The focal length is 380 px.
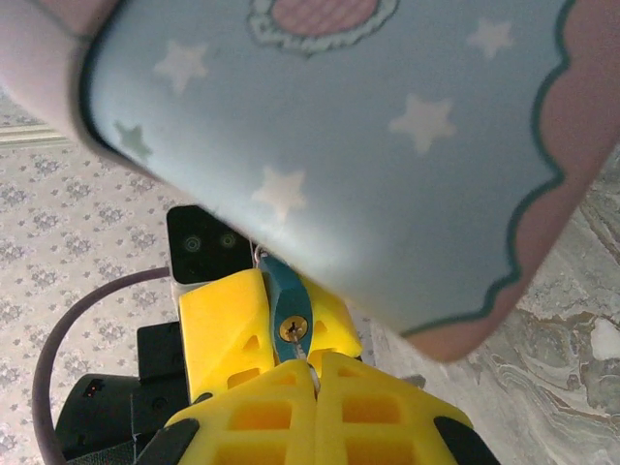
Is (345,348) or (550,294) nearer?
(345,348)

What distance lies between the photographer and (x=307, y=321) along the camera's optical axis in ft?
0.343

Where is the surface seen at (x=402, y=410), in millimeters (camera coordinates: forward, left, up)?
(67, -16, -31)

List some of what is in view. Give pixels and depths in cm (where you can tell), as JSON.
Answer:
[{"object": "key", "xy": [301, 356]}, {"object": "padlock", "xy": [289, 295], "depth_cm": 10.1}]

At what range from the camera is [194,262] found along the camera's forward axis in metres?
0.189

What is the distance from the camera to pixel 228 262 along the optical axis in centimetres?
19.5

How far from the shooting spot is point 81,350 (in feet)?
2.343

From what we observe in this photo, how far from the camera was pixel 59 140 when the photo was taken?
30.91 inches

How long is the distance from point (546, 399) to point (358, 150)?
20.9 cm

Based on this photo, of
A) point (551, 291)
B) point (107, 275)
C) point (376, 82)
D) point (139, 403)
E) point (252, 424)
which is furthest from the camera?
point (107, 275)

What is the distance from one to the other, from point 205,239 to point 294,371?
12.5 centimetres

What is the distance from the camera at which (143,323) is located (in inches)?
28.65

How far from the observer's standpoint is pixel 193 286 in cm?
18.8

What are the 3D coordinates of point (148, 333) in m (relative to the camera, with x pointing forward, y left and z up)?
(0.166, 0.072, -0.044)

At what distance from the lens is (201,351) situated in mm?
110

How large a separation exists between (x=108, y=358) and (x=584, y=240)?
78.4 centimetres

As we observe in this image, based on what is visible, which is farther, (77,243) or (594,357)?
(77,243)
